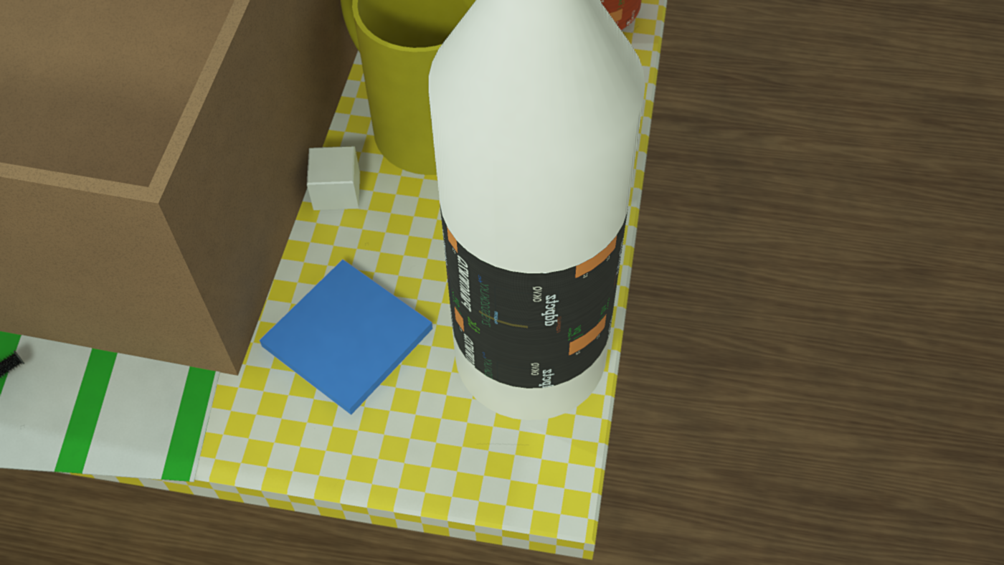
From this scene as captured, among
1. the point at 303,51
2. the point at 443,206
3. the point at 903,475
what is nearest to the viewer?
the point at 443,206

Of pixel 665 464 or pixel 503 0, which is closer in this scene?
pixel 503 0

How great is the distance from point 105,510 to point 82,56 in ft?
2.368

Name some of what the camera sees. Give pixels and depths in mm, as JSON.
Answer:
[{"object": "tile", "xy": [346, 335], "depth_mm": 654}]

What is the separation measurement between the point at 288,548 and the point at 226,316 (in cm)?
75.5

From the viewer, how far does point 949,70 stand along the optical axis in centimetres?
167.9

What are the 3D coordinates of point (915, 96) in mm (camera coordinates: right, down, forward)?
(606, -273, 1654)

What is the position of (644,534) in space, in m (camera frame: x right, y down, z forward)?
(0.165, 0.293, 1.310)

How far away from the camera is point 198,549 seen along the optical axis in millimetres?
1307

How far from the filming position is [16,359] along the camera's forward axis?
64.0 cm

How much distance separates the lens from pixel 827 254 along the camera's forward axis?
4.957 ft

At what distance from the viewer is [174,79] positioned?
30.17 inches

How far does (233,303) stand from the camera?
62.3 centimetres

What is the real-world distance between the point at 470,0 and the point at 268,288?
0.695ft

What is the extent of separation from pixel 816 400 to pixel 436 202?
833mm

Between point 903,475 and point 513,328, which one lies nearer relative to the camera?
point 513,328

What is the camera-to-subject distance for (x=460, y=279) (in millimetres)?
539

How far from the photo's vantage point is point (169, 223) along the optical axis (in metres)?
0.521
